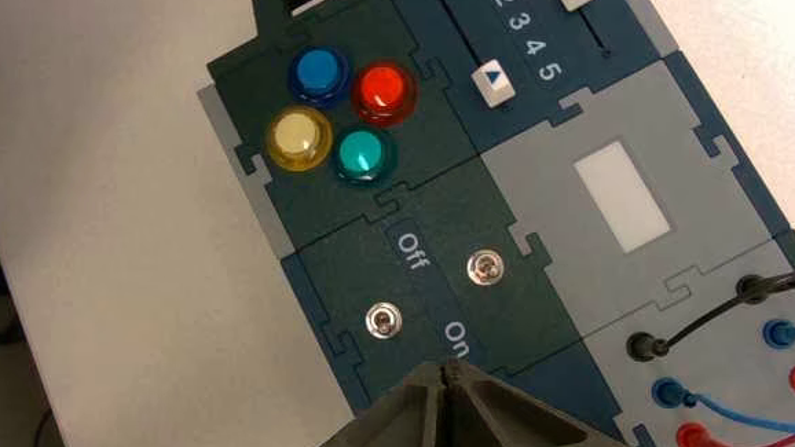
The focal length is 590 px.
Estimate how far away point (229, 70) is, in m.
0.294
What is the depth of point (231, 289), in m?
0.374
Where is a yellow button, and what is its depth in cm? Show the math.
Position in the image: (299, 139)
Endpoints: (276, 162), (323, 115)
Span in pixels = √((323 − 276)² + (162 − 115)²) = 66 px
True span ≈ 3.2 cm
Depth = focal length × true span / span in pixels = 590 × 3.2 / 66 = 28.6 cm
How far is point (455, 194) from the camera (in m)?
0.276
